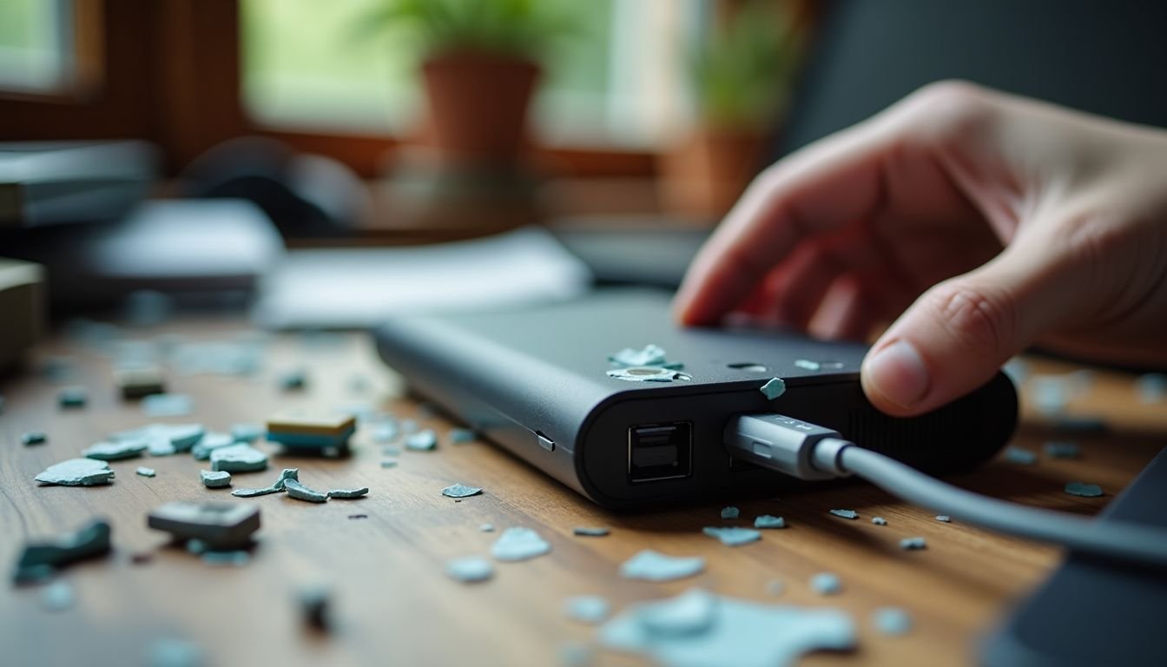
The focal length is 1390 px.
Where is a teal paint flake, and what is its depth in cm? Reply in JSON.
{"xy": [661, 567], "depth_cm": 26.9}
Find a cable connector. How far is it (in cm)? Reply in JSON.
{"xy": [786, 445], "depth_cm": 29.3}
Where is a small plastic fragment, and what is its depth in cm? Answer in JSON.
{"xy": [62, 551], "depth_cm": 26.4}
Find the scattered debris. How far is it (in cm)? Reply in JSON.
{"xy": [207, 522], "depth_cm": 27.3}
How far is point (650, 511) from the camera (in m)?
0.303
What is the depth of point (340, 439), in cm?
34.3
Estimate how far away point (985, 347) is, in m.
0.320
